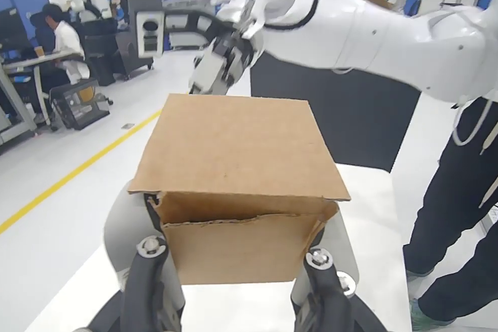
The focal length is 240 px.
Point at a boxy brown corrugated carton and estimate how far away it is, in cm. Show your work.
Position in the image: (245, 178)
Endpoints: (129, 189), (346, 189)
Size in pixels = 346 - 129 = 217 px
Physical size ≈ 8.6 cm
Distance from the camera = focal length · physical size / size in pixels = 240 · 8.6 / 217 = 9.5 cm
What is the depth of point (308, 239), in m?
0.107
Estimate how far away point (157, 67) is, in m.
4.721
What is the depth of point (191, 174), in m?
0.098
